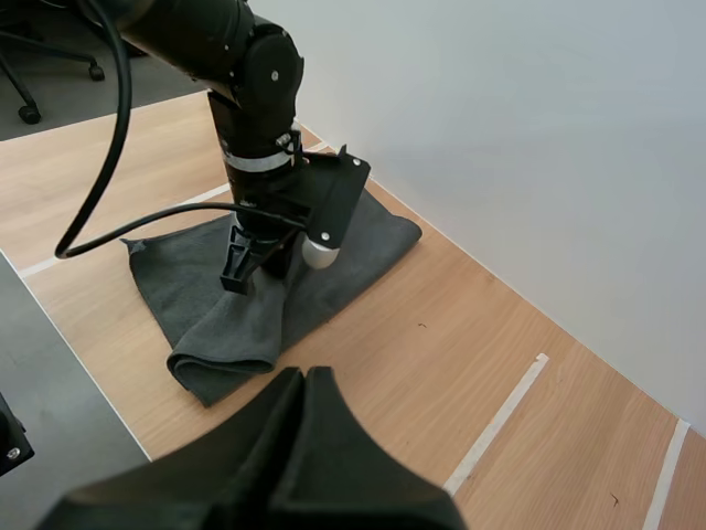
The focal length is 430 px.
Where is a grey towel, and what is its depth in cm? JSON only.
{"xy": [228, 337], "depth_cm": 42.0}
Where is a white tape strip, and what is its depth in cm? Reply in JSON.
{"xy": [464, 469], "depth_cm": 40.8}
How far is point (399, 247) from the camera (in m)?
0.56
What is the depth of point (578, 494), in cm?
41.7
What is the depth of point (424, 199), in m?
0.61
